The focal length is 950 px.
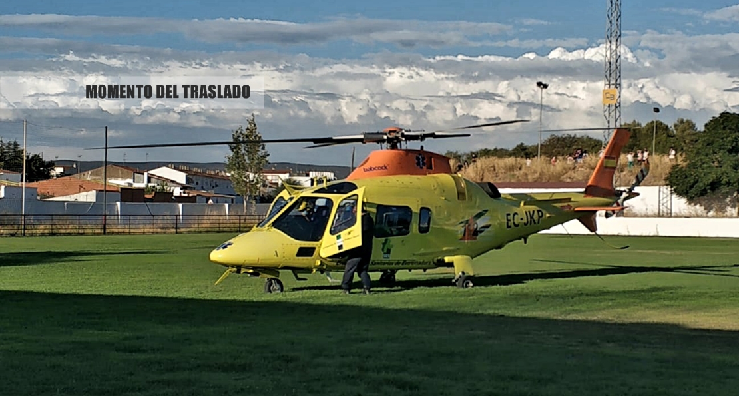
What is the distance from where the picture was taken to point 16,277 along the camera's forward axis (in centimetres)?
2159

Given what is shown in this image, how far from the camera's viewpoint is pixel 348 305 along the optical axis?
1575 centimetres

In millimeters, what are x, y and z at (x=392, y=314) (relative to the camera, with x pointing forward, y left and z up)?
(14422, -349, -1768)

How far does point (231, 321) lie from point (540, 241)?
3250 cm

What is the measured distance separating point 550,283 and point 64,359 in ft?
41.7

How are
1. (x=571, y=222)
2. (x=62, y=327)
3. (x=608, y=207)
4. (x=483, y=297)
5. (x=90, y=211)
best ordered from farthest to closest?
(x=90, y=211), (x=571, y=222), (x=608, y=207), (x=483, y=297), (x=62, y=327)

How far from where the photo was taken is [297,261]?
58.6 feet

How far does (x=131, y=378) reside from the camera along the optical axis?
8.83m

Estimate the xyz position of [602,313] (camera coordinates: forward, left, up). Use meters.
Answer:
(15.02, -3.69, -1.82)

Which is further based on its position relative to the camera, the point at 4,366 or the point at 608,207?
the point at 608,207

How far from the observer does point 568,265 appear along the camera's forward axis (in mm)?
26703

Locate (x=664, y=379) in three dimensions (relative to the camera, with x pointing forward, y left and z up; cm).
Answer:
(908, -281, -174)

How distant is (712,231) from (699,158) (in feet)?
41.3

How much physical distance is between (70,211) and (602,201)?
48703 millimetres

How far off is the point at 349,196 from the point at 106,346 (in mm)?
8169

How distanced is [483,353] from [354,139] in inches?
366

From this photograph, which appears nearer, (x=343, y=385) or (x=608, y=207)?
(x=343, y=385)

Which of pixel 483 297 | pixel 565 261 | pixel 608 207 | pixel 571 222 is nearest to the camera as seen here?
pixel 483 297

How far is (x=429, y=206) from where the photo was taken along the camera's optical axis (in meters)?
19.7

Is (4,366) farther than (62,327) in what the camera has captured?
No

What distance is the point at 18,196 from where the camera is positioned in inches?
2581

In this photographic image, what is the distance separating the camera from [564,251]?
3466cm

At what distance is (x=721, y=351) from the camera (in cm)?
1105
